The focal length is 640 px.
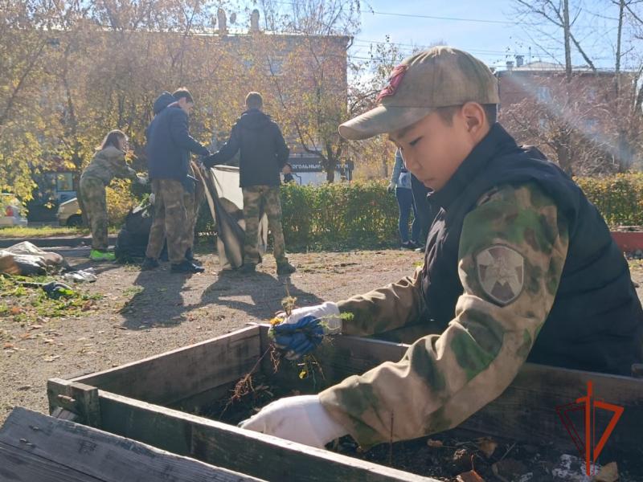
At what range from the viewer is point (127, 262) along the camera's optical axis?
10.2m

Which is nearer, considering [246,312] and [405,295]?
[405,295]

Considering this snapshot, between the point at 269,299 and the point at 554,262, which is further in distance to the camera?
the point at 269,299

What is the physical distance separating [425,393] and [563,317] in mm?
632

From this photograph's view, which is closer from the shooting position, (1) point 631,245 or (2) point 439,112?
(2) point 439,112

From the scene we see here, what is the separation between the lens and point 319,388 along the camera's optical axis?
2.65 metres

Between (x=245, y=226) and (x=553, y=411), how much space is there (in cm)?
667

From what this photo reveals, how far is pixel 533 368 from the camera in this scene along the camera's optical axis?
202 centimetres

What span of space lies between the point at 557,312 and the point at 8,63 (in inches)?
744

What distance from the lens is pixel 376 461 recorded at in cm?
234

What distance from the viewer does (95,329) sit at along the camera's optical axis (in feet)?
19.9

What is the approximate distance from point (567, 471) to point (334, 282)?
6.26 meters

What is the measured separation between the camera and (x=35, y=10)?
18562 mm

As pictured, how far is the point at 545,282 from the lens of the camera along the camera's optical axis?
1.70 metres

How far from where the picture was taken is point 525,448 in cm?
215

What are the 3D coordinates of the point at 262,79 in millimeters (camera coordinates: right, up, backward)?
(-2205, 6046, -23797)

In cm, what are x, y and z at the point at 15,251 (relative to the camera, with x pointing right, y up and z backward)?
(-442, -15, -921)

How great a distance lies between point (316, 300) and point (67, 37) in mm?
16106

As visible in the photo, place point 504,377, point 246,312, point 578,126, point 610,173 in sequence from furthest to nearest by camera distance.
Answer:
point 610,173, point 578,126, point 246,312, point 504,377

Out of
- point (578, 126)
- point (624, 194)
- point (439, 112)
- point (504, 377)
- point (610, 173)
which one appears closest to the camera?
point (504, 377)

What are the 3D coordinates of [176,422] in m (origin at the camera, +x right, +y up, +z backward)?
(-0.40, -0.50, -1.77)

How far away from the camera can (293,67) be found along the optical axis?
23.5 metres

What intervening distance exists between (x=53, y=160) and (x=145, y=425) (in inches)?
954
